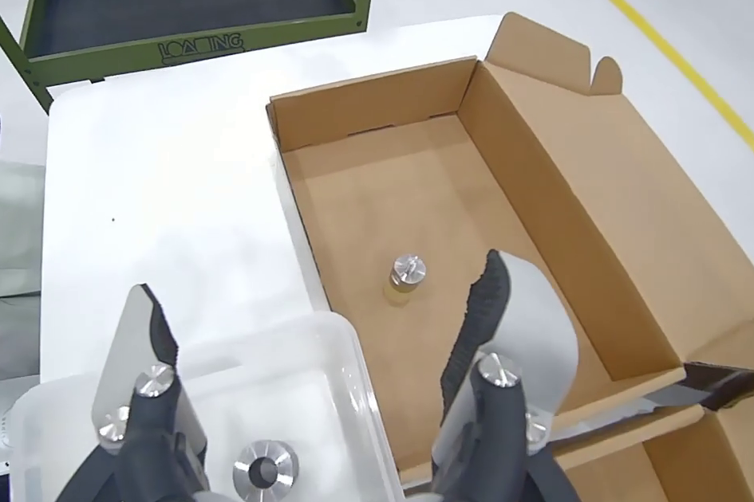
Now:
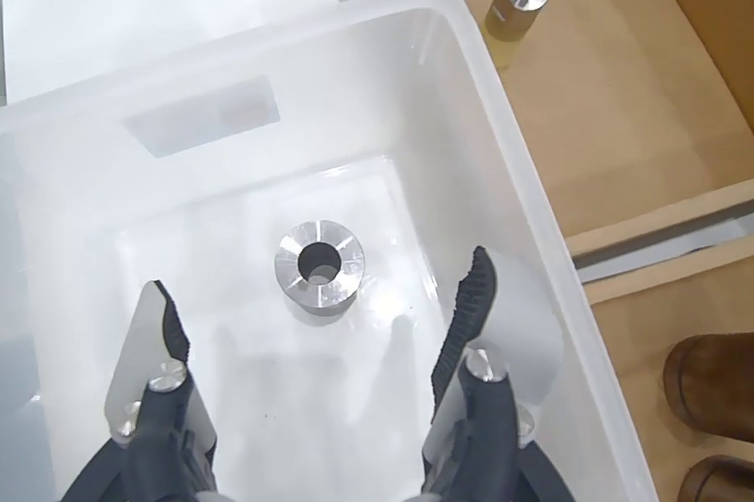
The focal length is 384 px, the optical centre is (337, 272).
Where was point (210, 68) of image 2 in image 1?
[196, 359]
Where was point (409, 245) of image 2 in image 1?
[335, 439]
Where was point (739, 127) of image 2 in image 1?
[579, 343]
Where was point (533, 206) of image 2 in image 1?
[382, 464]
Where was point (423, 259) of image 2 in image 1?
[344, 450]
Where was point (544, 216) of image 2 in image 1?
[388, 471]
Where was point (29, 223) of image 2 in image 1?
[61, 438]
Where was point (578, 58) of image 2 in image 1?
[459, 294]
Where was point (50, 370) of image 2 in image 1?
out of view
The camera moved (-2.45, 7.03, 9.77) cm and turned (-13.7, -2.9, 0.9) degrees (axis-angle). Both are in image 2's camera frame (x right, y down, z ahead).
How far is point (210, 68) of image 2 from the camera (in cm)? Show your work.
Match in image 1: (196, 359)
Lens distortion: small
Corrected for the turn = (196, 359) rotated by (13.7, 2.9, -0.9) degrees = (222, 267)
Disparity in y = 267 - 68 = 199 px
Pixels from centre = 267 - 272 = -5 px
Depth = (focal length * move down - pixels from centre * move ahead) / disparity = (384 * 7.03 - (-5) * 9.77) / 199 = (2699.52 - (-48.85)) / 199 = 2748.37 / 199 = 13.8 cm
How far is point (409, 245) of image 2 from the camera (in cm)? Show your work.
Match in image 1: (335, 439)
Lens distortion: small
Corrected for the turn = (335, 439) rotated by (13.7, 2.9, -0.9) degrees = (356, 338)
Disparity in y = 338 - 245 = 93 px
Pixels from centre = 338 - 272 = 66 px
Depth = (focal length * move down - pixels from centre * move ahead) / disparity = (384 * 7.03 - 66 * 9.77) / 93 = (2699.52 - 644.82) / 93 = 2054.7 / 93 = 22.1 cm
